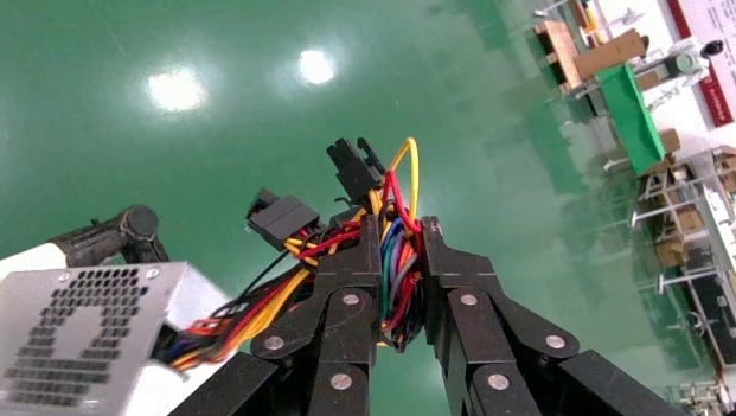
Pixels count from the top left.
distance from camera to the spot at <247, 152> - 175.9 centimeters
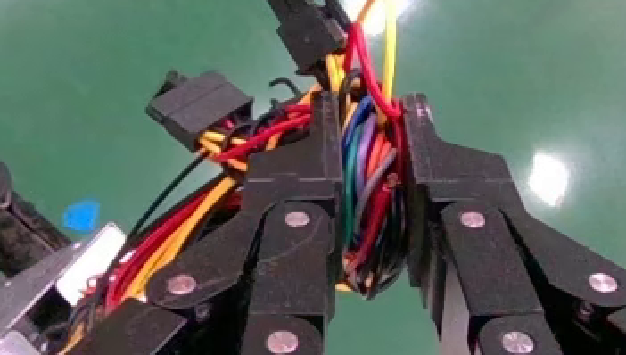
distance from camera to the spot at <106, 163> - 145.9 centimeters
